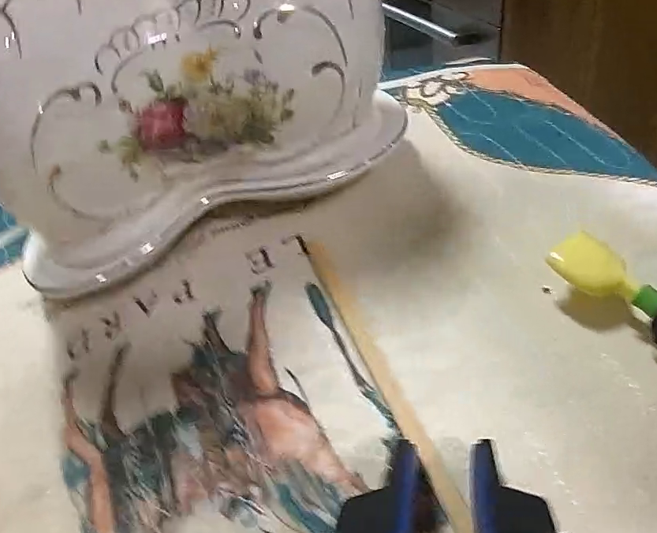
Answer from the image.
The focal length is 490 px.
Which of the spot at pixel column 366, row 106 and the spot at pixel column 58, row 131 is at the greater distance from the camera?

spot at pixel column 366, row 106

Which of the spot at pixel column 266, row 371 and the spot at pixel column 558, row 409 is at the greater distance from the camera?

spot at pixel column 266, row 371

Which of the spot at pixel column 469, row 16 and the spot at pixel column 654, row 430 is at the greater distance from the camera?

spot at pixel column 469, row 16

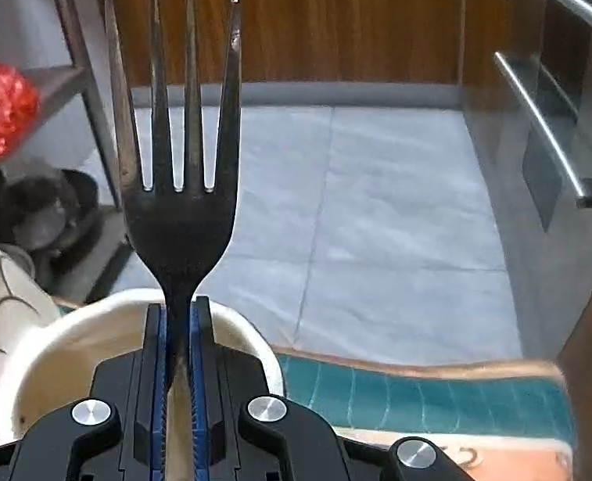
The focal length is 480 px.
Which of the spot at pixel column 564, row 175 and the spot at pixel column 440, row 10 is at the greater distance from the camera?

spot at pixel column 440, row 10

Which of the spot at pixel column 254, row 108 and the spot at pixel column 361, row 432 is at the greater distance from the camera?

spot at pixel column 254, row 108

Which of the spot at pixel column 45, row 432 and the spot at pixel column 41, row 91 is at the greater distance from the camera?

spot at pixel column 41, row 91

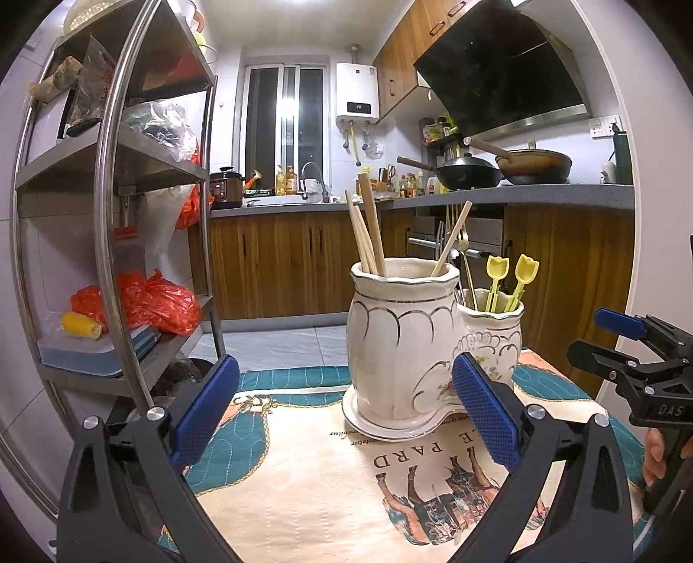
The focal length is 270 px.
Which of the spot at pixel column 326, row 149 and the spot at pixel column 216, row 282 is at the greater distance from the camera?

spot at pixel column 326, row 149

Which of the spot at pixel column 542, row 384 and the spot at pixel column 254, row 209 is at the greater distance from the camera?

spot at pixel column 254, row 209

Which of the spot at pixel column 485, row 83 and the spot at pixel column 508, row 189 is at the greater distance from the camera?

spot at pixel column 485, row 83

